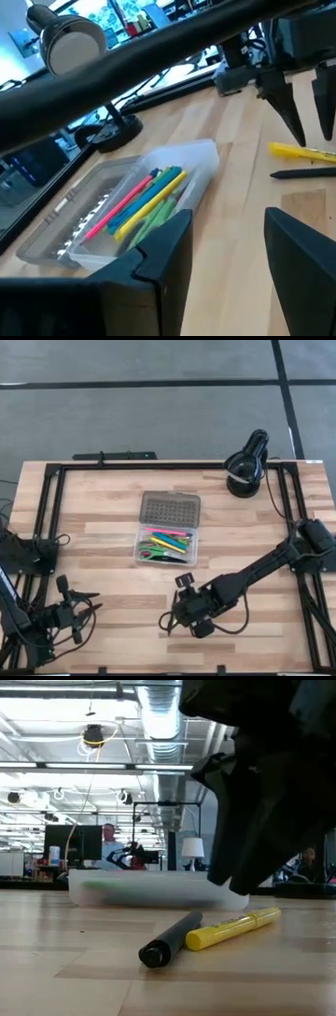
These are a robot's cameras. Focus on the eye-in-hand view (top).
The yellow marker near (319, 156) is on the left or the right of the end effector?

Right

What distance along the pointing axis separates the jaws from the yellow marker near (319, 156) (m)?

Around 0.240 metres

